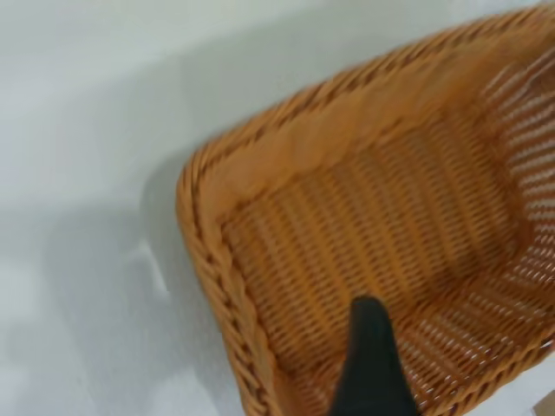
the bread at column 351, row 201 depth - Bread not found.
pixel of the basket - column 365, row 147
